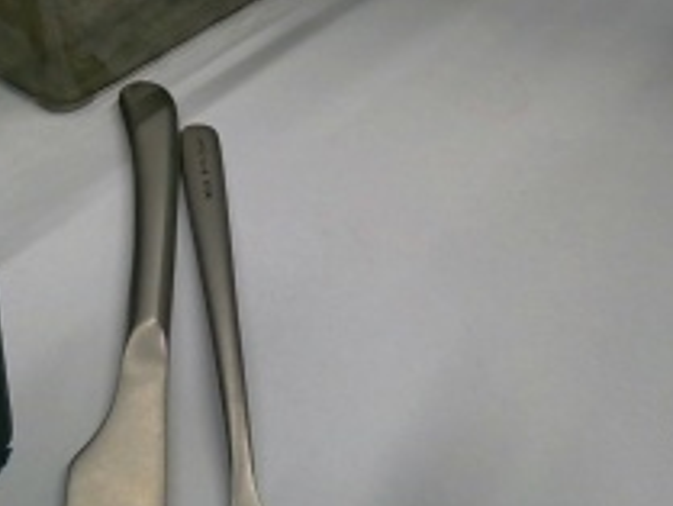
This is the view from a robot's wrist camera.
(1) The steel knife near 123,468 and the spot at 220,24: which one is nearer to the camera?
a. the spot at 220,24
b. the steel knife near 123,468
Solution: b
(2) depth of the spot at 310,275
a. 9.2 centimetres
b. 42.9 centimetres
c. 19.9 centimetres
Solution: c
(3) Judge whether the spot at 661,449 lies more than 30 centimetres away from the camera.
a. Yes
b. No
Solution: b
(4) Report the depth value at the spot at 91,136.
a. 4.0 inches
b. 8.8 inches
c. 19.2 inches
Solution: b
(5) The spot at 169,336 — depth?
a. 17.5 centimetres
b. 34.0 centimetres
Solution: a
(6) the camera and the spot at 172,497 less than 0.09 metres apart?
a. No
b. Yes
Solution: a
